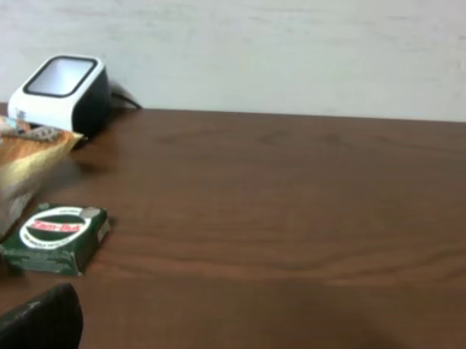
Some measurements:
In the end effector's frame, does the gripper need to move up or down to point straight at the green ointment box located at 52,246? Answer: Down.
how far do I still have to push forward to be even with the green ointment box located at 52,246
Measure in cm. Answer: Around 18.6 centimeters.
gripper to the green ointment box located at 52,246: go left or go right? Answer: Left.
